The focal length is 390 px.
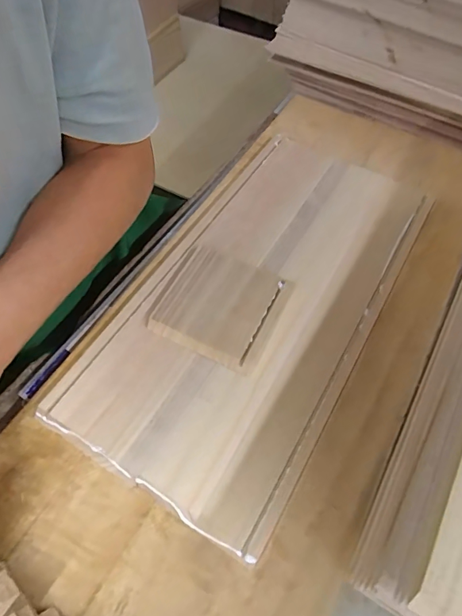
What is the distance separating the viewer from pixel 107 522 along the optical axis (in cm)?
26.6

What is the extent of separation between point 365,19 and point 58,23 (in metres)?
0.35

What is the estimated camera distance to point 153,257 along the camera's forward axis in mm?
388

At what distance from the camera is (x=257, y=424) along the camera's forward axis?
292 millimetres

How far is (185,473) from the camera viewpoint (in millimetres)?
276

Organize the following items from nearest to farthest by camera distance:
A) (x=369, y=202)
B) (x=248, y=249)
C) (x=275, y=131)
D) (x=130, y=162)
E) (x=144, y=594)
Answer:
1. (x=144, y=594)
2. (x=130, y=162)
3. (x=248, y=249)
4. (x=369, y=202)
5. (x=275, y=131)

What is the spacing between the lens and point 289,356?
12.48 inches

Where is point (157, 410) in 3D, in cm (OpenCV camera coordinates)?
(-5.5, 7.7, 29.4)

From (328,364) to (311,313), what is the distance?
1.88 inches

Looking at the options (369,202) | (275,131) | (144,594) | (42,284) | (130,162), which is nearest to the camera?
(144,594)

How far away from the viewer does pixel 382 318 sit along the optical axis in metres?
0.34

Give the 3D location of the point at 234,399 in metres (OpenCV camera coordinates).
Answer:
(0.002, 0.070, 0.302)

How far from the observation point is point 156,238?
0.41m

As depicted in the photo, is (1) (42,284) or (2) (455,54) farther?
(2) (455,54)

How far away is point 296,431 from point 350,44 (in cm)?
43.6

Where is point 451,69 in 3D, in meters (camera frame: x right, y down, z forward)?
(0.233, -0.253, 0.416)

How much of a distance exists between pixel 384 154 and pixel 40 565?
516mm

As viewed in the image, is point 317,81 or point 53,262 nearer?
point 53,262

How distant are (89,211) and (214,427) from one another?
18.7cm

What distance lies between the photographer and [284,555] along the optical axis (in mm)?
260

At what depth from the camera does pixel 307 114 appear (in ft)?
1.63

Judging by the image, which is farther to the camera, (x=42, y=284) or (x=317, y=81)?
(x=317, y=81)

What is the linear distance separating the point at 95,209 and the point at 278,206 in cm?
18.8
